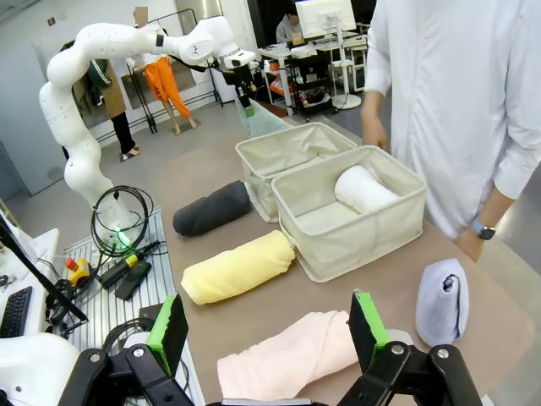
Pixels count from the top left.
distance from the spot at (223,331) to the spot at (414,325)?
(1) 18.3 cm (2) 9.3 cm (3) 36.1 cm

3

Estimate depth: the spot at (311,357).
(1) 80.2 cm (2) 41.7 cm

2

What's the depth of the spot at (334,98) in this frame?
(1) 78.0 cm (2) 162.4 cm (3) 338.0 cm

3

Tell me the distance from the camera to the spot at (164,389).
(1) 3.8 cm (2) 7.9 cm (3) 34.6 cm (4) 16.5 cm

2

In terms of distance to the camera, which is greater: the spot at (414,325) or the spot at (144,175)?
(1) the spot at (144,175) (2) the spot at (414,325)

1

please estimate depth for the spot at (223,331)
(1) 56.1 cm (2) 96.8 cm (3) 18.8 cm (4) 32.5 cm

1

